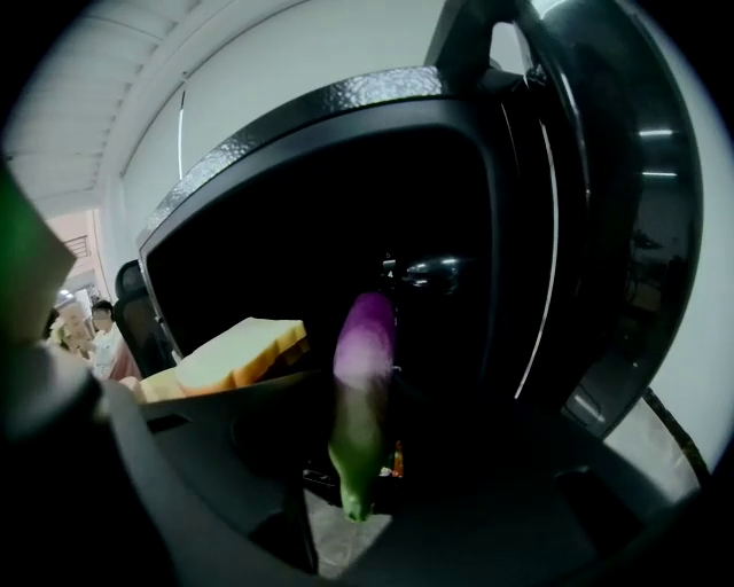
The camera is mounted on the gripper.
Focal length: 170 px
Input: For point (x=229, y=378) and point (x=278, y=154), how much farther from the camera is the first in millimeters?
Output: around 47 millimetres
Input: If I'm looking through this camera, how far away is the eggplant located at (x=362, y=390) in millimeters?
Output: around 89 millimetres
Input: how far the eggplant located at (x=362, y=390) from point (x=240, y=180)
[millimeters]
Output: around 132 millimetres
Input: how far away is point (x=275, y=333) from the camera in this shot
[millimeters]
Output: around 170 millimetres
